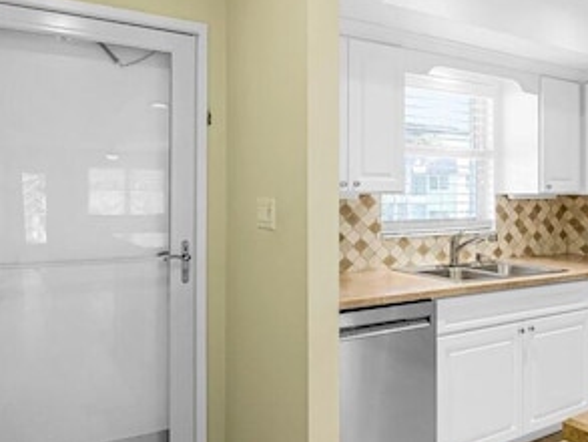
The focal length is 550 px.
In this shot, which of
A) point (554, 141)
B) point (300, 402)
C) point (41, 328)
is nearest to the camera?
point (300, 402)

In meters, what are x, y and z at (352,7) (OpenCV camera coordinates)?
(0.28, -0.98, 2.47)

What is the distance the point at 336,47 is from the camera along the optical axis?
2009mm

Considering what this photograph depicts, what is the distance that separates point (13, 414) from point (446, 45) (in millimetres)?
2702

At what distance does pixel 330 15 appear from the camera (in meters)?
1.98

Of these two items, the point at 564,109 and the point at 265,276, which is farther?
the point at 564,109

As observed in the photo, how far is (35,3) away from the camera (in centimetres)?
235

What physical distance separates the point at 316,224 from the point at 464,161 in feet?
6.04

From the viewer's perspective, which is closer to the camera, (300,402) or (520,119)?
(300,402)

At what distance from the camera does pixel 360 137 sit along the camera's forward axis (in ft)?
8.85

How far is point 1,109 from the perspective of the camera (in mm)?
2378

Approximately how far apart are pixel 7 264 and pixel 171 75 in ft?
3.49

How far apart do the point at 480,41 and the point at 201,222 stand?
5.81ft

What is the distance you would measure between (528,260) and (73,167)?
2813 mm

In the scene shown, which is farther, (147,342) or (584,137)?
(584,137)

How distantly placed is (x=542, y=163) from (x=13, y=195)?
9.58 feet

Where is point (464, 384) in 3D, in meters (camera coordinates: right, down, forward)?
(0.83, 0.78, 2.63)

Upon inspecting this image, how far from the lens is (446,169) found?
11.1ft

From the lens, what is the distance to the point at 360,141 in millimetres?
2700

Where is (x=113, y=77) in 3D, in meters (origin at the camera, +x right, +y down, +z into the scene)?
(-0.79, -0.65, 2.55)

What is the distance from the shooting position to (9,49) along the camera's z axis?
238 cm

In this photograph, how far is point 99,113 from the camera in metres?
2.52

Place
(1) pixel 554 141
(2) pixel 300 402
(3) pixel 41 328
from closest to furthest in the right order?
(2) pixel 300 402, (3) pixel 41 328, (1) pixel 554 141
